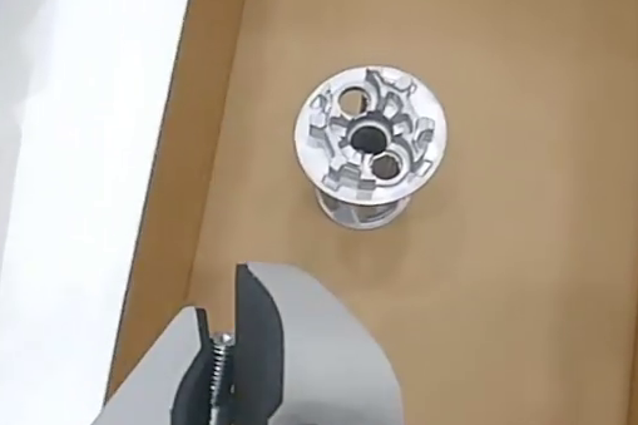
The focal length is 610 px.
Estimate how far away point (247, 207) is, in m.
0.306
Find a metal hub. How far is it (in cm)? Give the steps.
Position in the image: (372, 131)
Endpoints: (317, 197), (419, 80)
Size in the image = √((419 − 317)² + (197 − 80)²) = 155 px
True size ≈ 6.2 cm
Distance = focal length × true size ÷ size in the image = 610 × 6.2 ÷ 155 = 24.4 cm
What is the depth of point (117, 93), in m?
0.331
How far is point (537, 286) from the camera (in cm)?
28.4
